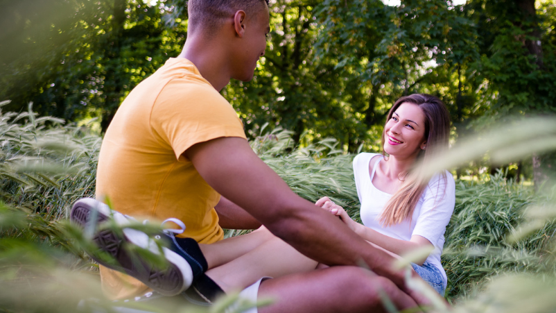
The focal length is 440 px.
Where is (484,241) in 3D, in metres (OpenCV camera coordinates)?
(1.44, 0.59, 2.91)

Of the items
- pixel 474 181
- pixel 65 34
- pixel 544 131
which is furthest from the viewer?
pixel 474 181

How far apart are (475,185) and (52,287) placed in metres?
3.82

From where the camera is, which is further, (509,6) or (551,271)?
(509,6)

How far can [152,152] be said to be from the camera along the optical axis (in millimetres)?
1352

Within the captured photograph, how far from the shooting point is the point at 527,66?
5676 millimetres

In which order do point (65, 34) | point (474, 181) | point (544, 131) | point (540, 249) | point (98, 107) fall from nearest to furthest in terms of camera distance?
point (544, 131) < point (65, 34) < point (540, 249) < point (474, 181) < point (98, 107)

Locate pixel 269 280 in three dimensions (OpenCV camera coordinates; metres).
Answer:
(-0.02, 0.38, 1.41)

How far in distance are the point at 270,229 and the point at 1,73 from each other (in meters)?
0.68

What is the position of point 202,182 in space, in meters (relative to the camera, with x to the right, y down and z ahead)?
(-0.23, 0.08, 1.45)

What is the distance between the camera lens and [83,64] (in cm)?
657

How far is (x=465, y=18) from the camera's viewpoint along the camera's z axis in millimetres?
5100

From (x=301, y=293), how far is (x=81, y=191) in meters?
2.29

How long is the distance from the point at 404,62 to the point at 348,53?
0.71 m

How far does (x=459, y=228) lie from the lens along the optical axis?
9.66 ft

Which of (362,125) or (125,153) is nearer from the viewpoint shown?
(125,153)

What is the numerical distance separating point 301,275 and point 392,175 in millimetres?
1278

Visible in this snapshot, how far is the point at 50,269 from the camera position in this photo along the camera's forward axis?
2.05ft

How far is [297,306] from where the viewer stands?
50.6 inches

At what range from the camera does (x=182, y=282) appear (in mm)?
1171

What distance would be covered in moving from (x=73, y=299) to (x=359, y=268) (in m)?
0.79

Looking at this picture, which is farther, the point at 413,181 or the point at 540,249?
the point at 540,249

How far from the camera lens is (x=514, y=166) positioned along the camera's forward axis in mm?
7850
